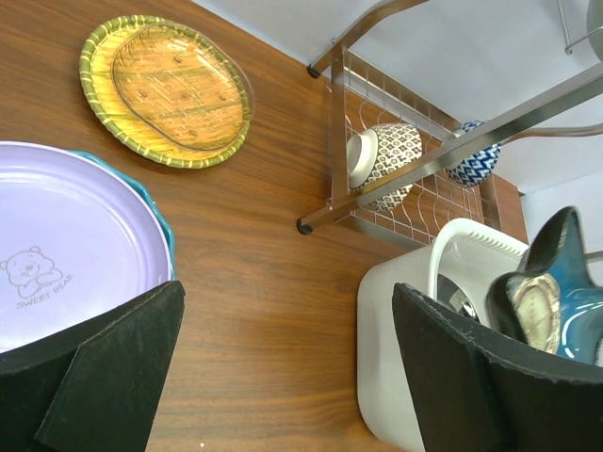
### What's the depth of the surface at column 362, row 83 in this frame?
~583 millimetres

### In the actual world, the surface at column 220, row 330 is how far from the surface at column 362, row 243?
~249 millimetres

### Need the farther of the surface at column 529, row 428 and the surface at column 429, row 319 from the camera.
the surface at column 429, row 319

